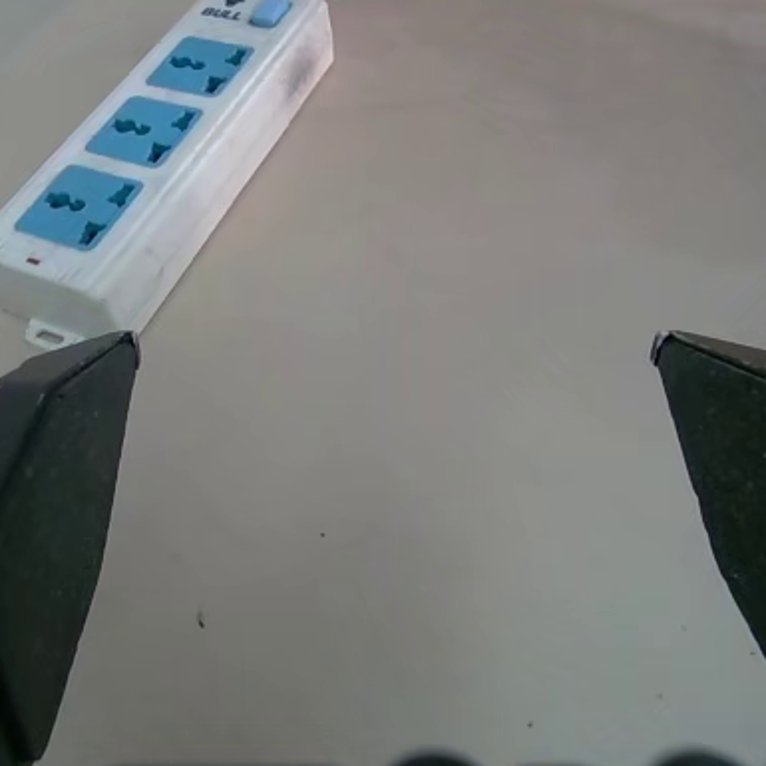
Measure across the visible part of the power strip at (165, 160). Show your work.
Physical size ≈ 6.2 cm
Endpoints: (104, 104), (222, 214)
Apparent size = √((222 - 104)² + (214 - 104)²) = 161 px
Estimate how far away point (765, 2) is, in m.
0.348
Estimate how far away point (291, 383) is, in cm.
24.9
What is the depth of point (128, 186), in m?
0.265
